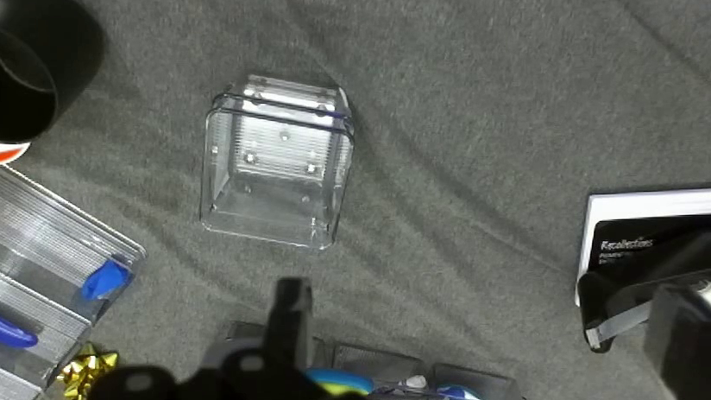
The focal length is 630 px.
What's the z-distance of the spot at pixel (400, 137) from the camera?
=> Roughly 53.6 centimetres
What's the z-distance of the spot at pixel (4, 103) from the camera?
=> Roughly 47.2 centimetres
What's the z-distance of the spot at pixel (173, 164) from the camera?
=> Roughly 56.0 centimetres
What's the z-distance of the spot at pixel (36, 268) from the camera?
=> Roughly 62.7 centimetres
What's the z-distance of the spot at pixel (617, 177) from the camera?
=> Roughly 55.0 centimetres
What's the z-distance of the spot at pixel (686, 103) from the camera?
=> Roughly 51.1 centimetres
